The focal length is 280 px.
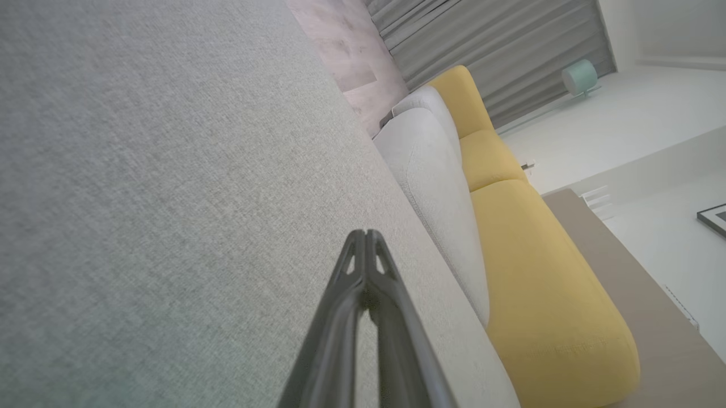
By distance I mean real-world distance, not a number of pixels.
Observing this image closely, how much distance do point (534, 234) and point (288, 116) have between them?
116.5cm

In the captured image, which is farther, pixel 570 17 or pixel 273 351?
pixel 570 17

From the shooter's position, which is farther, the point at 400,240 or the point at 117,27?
the point at 400,240

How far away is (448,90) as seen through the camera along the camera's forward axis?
2593 mm

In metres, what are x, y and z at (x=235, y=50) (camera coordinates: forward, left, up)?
(0.211, 0.099, 0.129)

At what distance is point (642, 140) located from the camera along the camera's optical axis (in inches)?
67.59

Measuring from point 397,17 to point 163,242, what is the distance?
12.461ft

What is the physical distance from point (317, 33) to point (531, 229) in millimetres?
1455

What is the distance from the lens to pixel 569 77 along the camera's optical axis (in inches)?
104.35

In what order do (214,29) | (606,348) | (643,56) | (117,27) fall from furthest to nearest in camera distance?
(643,56)
(606,348)
(214,29)
(117,27)

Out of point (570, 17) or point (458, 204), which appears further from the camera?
point (570, 17)

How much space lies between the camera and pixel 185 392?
0.111m

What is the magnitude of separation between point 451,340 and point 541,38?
3.823 m

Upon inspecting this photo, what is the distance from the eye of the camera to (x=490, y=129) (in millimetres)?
2652

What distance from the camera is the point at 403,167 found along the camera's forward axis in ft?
2.246

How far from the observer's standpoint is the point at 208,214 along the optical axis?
5.63 inches

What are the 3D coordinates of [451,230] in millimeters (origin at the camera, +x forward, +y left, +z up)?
(726, -231, -38)

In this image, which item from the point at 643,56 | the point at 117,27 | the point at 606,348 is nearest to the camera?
the point at 117,27

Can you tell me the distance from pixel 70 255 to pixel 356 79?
1.892 meters

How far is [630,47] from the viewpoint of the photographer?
108.20 inches

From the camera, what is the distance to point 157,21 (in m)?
0.161

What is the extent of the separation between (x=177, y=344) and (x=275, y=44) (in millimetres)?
274

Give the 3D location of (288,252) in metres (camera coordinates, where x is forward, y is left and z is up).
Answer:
(0.178, 0.047, -0.023)
